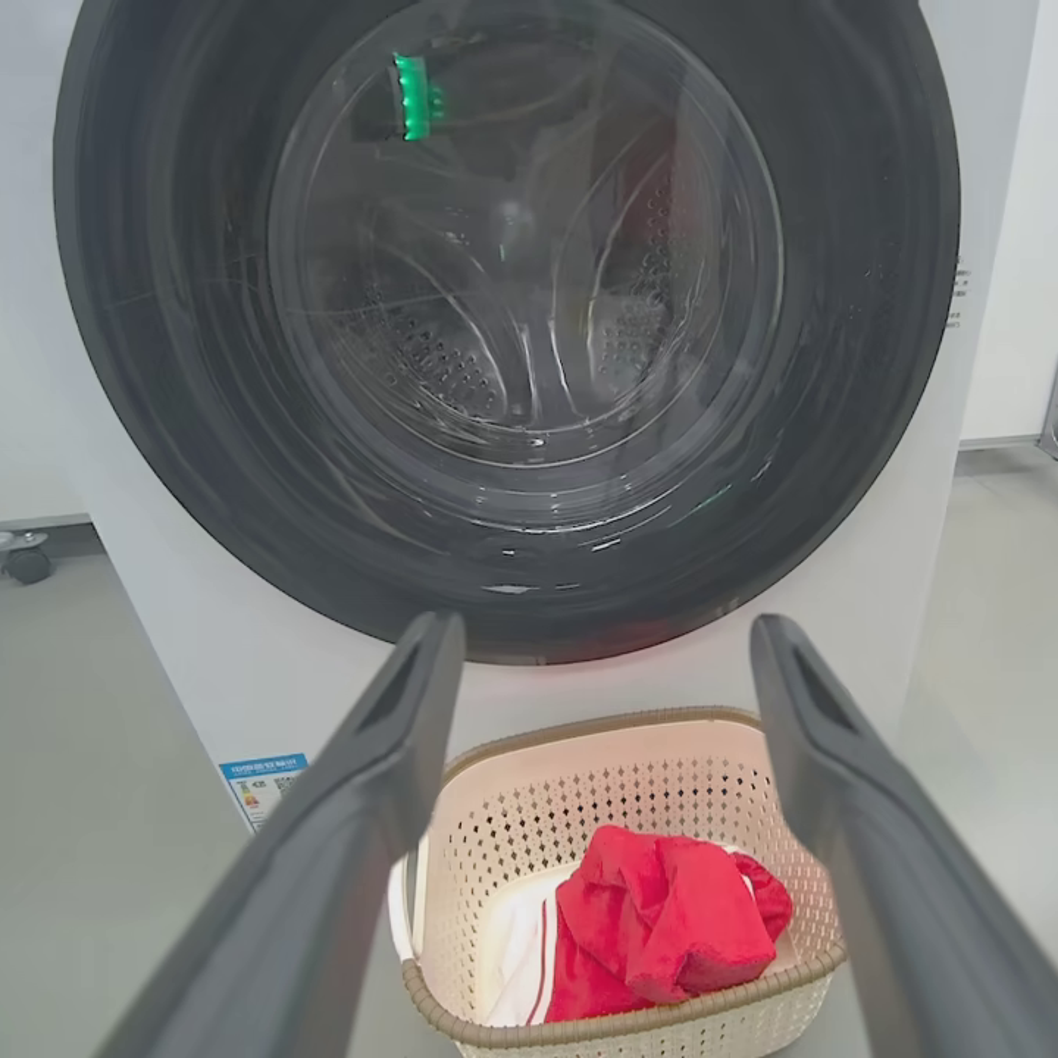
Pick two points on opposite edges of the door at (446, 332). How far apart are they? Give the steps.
Physical size ≈ 45.3 cm
Edges: (83, 332), (941, 332)
Size in pixels = 941 − 83 = 858 px
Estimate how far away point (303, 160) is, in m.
0.373
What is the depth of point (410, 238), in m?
0.420
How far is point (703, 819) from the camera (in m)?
0.587
